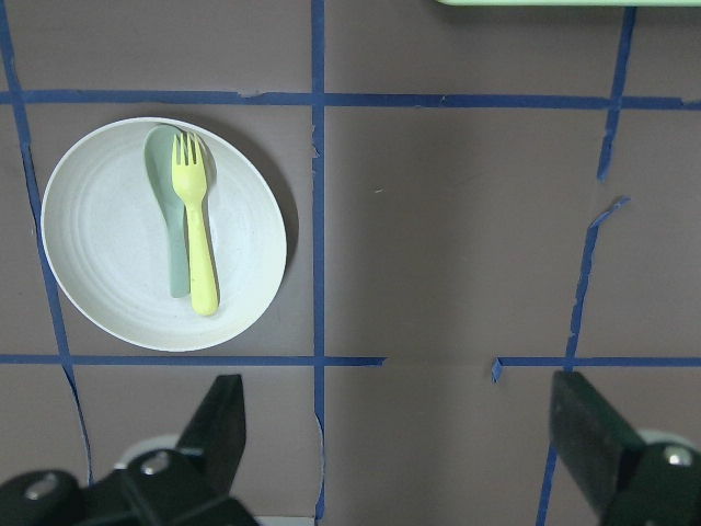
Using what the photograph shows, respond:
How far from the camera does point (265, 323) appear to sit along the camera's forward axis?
476 millimetres

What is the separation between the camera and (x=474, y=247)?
45.3cm

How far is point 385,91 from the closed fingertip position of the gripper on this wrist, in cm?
30.4

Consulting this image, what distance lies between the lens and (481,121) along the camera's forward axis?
0.417m

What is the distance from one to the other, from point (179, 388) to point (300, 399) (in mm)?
118

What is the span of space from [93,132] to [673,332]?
0.534 metres

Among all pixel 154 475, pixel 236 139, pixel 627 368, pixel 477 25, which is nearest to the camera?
pixel 154 475

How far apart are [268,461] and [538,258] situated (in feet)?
1.099

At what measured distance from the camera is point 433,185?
1.425 feet

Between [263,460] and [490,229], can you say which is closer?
[490,229]

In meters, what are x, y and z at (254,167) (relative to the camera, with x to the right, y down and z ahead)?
(-0.087, -0.078, 0.426)

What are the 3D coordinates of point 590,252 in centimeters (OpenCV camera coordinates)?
(20.6, -0.8, 45.6)

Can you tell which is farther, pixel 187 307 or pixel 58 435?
pixel 58 435

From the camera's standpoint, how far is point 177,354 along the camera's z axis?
48.6 cm

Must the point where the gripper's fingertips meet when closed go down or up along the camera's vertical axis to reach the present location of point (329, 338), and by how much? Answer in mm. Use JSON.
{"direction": "down", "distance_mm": 33}

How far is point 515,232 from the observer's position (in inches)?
17.67

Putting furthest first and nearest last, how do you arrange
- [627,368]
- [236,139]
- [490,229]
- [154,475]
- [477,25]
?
[627,368] > [490,229] > [236,139] > [477,25] > [154,475]

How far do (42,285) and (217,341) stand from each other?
0.552ft

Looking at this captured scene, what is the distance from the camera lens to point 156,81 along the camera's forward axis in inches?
15.93

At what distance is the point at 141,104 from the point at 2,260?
19.3 cm

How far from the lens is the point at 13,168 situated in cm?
42.5

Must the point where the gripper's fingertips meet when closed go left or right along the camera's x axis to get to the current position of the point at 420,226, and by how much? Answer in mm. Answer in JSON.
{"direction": "right", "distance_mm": 41}

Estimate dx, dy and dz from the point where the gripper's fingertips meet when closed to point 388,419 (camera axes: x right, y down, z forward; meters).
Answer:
(0.017, 0.119, 0.352)

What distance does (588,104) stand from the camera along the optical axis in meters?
0.414

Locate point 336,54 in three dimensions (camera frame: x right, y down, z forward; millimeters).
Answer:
(-18, -161, 399)

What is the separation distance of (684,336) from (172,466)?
52.0 centimetres
